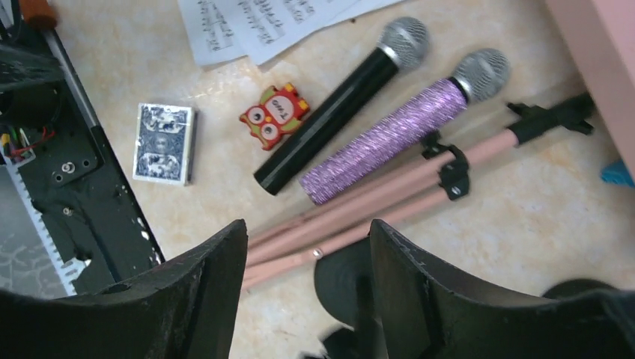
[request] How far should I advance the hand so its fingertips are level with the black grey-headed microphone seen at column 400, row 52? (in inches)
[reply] 8.6 inches.
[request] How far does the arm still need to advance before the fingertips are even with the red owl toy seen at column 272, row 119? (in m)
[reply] 0.200 meters.
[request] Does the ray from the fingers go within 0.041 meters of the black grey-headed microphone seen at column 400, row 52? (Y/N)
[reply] N.
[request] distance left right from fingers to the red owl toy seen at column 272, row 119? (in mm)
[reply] Left 45 millimeters.
